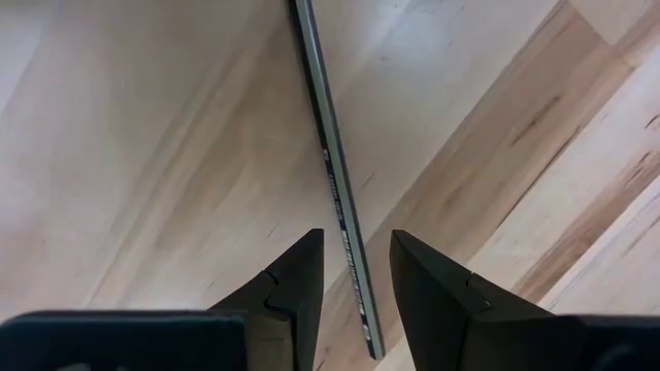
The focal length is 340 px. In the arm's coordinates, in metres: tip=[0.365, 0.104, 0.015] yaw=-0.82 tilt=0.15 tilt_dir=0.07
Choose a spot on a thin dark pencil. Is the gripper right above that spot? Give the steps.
Thin dark pencil: at (332, 175)
Going straight down, the gripper lands at: (351, 219)
Offset right in the image ≈ -0.008 m
Offset up in the image ≈ 0.018 m
Image right, in the arm's axes = (cos(yaw), sin(yaw)) = (cos(-0.82), sin(-0.82)) = (0.682, -0.731)
Image up, in the arm's axes = (-sin(yaw), cos(yaw)) = (0.731, 0.682)
Move = offset right × image right + offset up × image up = -0.008 × (0.682, -0.731) + 0.018 × (0.731, 0.682) = (0.008, 0.018) m
Goal = tip + move = (0.365, 0.104) + (0.008, 0.018) = (0.373, 0.122) m
Distance to move = √(0.008² + 0.018²) = 0.01970 m
Lined up (within 0.02 m)? 0.01970 < 0.02, so yes
